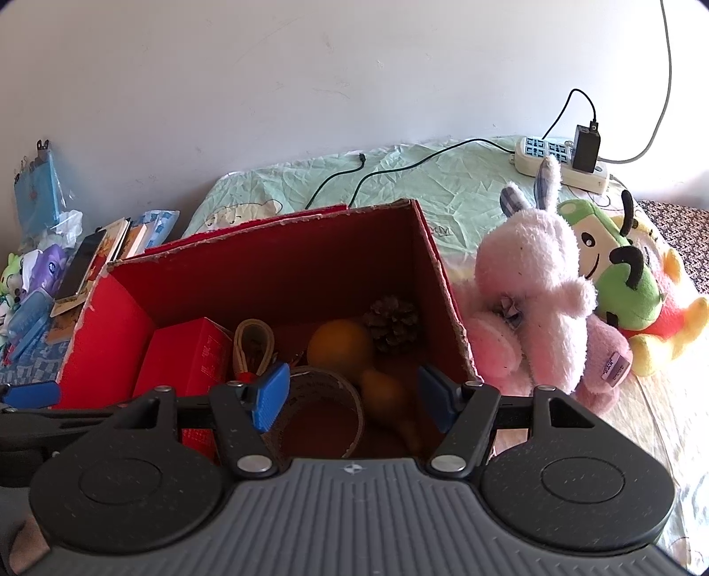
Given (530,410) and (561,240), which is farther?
(561,240)

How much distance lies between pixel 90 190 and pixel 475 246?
0.87 m

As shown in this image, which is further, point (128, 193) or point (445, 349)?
point (128, 193)

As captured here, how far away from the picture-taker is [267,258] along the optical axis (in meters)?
0.27

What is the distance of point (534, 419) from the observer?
69mm

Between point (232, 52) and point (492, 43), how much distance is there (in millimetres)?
449

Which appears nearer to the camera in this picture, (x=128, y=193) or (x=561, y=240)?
(x=561, y=240)

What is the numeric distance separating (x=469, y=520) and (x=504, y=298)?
0.18 m

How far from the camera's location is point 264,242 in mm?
257

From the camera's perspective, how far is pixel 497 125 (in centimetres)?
53.9

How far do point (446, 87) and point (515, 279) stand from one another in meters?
0.47

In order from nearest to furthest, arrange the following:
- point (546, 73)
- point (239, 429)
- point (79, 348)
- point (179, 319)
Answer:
point (239, 429) < point (79, 348) < point (179, 319) < point (546, 73)

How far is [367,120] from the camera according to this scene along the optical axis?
0.55 metres

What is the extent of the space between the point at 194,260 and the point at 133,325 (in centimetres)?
11.1

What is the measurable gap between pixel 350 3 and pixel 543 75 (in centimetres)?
36.7

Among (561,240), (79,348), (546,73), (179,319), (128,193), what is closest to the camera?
(561,240)

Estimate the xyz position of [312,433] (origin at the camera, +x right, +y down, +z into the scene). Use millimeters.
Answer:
(-34, 123, 260)

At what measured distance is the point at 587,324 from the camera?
0.19 m

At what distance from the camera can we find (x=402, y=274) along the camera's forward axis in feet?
0.96

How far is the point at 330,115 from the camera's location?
0.54 metres

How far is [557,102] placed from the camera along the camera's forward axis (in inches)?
18.94

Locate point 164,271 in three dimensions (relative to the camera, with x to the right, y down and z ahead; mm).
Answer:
(-172, -15, 268)

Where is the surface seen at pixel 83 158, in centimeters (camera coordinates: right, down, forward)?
(-64.4, -30.9, 54.8)
